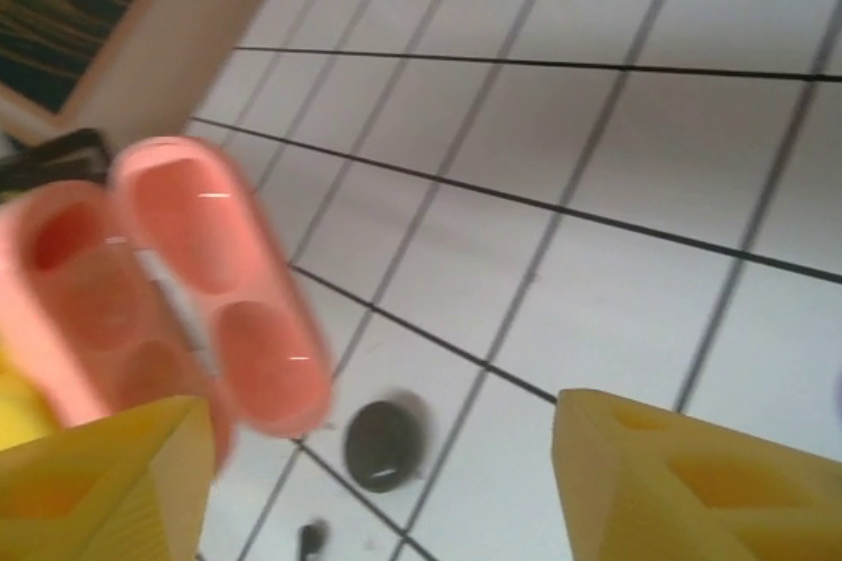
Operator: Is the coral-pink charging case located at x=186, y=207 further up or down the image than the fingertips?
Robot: up
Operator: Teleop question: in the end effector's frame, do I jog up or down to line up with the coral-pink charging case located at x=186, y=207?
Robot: up
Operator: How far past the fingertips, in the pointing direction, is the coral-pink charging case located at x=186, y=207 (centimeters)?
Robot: 2.8
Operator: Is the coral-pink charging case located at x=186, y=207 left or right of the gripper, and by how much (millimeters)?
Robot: left 34
